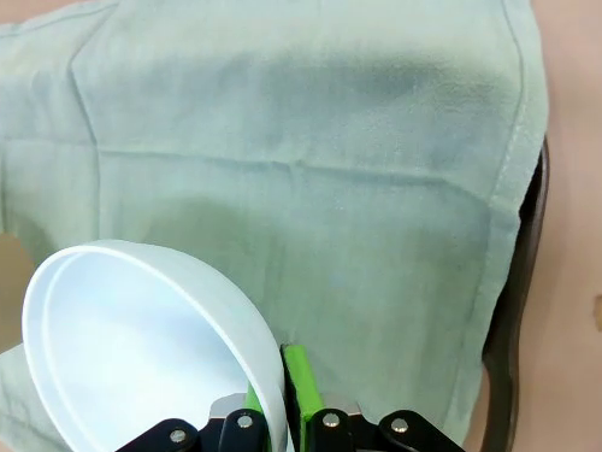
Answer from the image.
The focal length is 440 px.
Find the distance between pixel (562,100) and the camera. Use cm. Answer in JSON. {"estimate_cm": 14.1}
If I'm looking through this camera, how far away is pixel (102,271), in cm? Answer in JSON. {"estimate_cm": 15.3}
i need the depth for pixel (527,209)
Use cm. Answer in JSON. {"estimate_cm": 13.1}
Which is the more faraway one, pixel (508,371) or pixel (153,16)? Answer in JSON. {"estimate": "pixel (153,16)"}
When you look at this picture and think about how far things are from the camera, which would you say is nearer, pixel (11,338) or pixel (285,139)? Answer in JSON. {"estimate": "pixel (285,139)"}
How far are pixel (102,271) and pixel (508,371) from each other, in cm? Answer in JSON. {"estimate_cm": 15.3}
